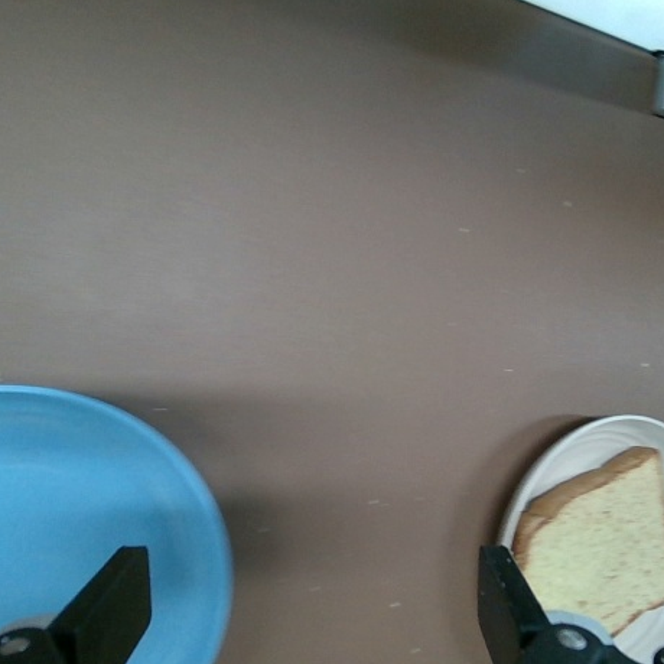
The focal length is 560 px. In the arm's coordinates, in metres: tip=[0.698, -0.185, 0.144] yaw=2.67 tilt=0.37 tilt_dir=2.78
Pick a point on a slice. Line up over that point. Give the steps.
Slice: pixel (595, 553)
Going straight down, the gripper lands at: (233, 449)
Error right in the picture ≈ 0.239 m
Error up in the picture ≈ -0.094 m
Picture right, in the arm's axes = (cos(yaw), sin(yaw)) = (cos(2.67), sin(2.67)) = (-0.891, 0.454)
Picture up, in the arm's axes = (-sin(yaw), cos(yaw)) = (-0.454, -0.891)
Move = error right × picture right + error up × picture up = 0.239 × (-0.891, 0.454) + (-0.094) × (-0.454, -0.891) = (-0.170, 0.192) m
Goal = tip + move = (0.698, -0.185) + (-0.170, 0.192) = (0.528, 0.007) m
Length of the move = √((-0.170)² + 0.192²) = 0.256 m
Already lined up (within 0.02 m)? 0.256 ≥ 0.02, so no
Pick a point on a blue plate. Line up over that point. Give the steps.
Blue plate: pixel (20, 485)
Going straight down, the gripper lands at: (233, 449)
Error right in the picture ≈ -0.102 m
Error up in the picture ≈ -0.005 m
Picture right, in the arm's axes = (cos(yaw), sin(yaw)) = (cos(2.67), sin(2.67)) = (-0.891, 0.454)
Picture up, in the arm's axes = (-sin(yaw), cos(yaw)) = (-0.454, -0.891)
Move = error right × picture right + error up × picture up = -0.102 × (-0.891, 0.454) + (-0.005) × (-0.454, -0.891) = (0.093, -0.042) m
Goal = tip + move = (0.698, -0.185) + (0.093, -0.042) = (0.791, -0.227) m
Length of the move = √(0.093² + (-0.042)²) = 0.102 m
Already lined up (within 0.02 m)? 0.102 ≥ 0.02, so no
